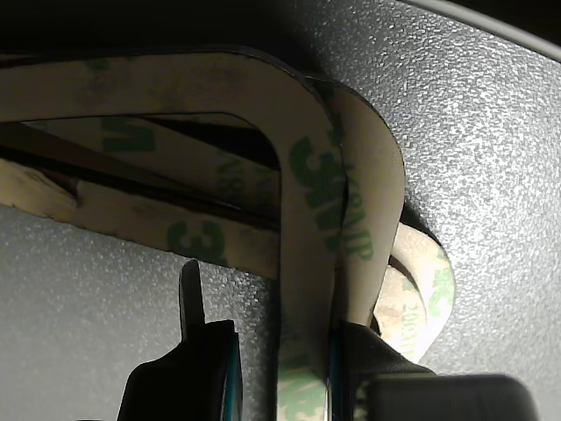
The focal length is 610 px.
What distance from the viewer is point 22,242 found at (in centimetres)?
14.1

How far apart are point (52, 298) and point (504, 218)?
0.394 feet

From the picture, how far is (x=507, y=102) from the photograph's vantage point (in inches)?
5.08

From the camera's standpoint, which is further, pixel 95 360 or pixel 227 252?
pixel 95 360

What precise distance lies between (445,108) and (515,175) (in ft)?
0.086

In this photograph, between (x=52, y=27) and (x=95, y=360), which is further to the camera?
(x=95, y=360)

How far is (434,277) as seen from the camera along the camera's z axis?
137 millimetres

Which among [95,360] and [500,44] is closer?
[500,44]

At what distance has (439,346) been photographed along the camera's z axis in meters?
0.163

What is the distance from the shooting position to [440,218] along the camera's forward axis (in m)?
0.143

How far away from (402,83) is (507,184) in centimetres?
3.8

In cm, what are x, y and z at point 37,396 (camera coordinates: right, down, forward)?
(-8.1, 5.5, 16.8)

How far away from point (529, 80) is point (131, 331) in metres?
0.120

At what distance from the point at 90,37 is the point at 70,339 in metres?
0.085

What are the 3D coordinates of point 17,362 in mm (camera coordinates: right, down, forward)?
(-83, 42, 161)

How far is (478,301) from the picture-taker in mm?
156

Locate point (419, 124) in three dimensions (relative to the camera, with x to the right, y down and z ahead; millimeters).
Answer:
(29, -22, 131)

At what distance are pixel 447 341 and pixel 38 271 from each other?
11.4 centimetres

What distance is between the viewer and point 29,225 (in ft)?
0.456

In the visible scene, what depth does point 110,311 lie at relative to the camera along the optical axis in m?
0.152

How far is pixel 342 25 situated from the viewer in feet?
0.393
